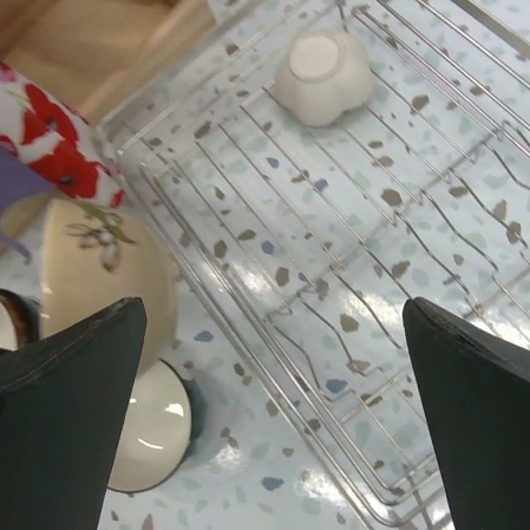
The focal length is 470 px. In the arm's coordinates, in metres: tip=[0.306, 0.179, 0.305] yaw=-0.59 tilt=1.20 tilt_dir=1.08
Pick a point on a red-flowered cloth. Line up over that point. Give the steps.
Red-flowered cloth: pixel (37, 128)
Going straight down, the gripper lands at: (350, 369)
Gap right in the image ≈ -0.194 m
Gap up in the image ≈ 0.154 m
Image right, in the arm's axes = (cos(yaw), sin(yaw)) = (cos(-0.59), sin(-0.59)) = (0.831, -0.556)
Image up, in the arm's axes = (-sin(yaw), cos(yaw)) = (0.556, 0.831)
Move = gap right * image right + gap up * image up = -0.194 * (0.831, -0.556) + 0.154 * (0.556, 0.831) = (-0.076, 0.236) m
New position = tip + move = (0.306, 0.179) + (-0.076, 0.236) = (0.230, 0.415) m
Length of the move = sqrt((-0.076)^2 + 0.236^2) = 0.248 m
Lined up before moving (within 0.02 m)? 0.248 >= 0.02, so no
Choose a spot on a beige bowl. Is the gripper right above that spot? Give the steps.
Beige bowl: pixel (103, 255)
Going straight down, the gripper lands at: (350, 369)
Gap right in the image ≈ -0.101 m
Gap up in the image ≈ 0.041 m
Image right, in the arm's axes = (cos(yaw), sin(yaw)) = (cos(-0.59), sin(-0.59)) = (0.831, -0.556)
Image up, in the arm's axes = (-sin(yaw), cos(yaw)) = (0.556, 0.831)
Move = gap right * image right + gap up * image up = -0.101 * (0.831, -0.556) + 0.041 * (0.556, 0.831) = (-0.061, 0.090) m
New position = tip + move = (0.306, 0.179) + (-0.061, 0.090) = (0.245, 0.269) m
Length of the move = sqrt((-0.061)^2 + 0.090^2) = 0.109 m
Lined up (within 0.02 m)? 0.109 >= 0.02, so no
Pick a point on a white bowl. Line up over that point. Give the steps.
White bowl: pixel (326, 78)
Going straight down, the gripper lands at: (350, 369)
Gap right in the image ≈ -0.003 m
Gap up in the image ≈ 0.252 m
Image right, in the arm's axes = (cos(yaw), sin(yaw)) = (cos(-0.59), sin(-0.59)) = (0.831, -0.556)
Image up, in the arm's axes = (-sin(yaw), cos(yaw)) = (0.556, 0.831)
Move = gap right * image right + gap up * image up = -0.003 * (0.831, -0.556) + 0.252 * (0.556, 0.831) = (0.138, 0.211) m
New position = tip + move = (0.306, 0.179) + (0.138, 0.211) = (0.444, 0.390) m
Length of the move = sqrt(0.138^2 + 0.211^2) = 0.252 m
Lined up before moving (within 0.02 m)? 0.252 >= 0.02, so no
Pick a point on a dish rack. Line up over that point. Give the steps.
Dish rack: pixel (451, 192)
Going straight down, the gripper lands at: (350, 369)
Gap right in the image ≈ 0.102 m
Gap up in the image ≈ 0.160 m
Image right, in the arm's axes = (cos(yaw), sin(yaw)) = (cos(-0.59), sin(-0.59)) = (0.831, -0.556)
Image up, in the arm's axes = (-sin(yaw), cos(yaw)) = (0.556, 0.831)
Move = gap right * image right + gap up * image up = 0.102 * (0.831, -0.556) + 0.160 * (0.556, 0.831) = (0.174, 0.076) m
New position = tip + move = (0.306, 0.179) + (0.174, 0.076) = (0.480, 0.255) m
Length of the move = sqrt(0.174^2 + 0.076^2) = 0.190 m
Lined up before moving (within 0.02 m)? 0.190 >= 0.02, so no
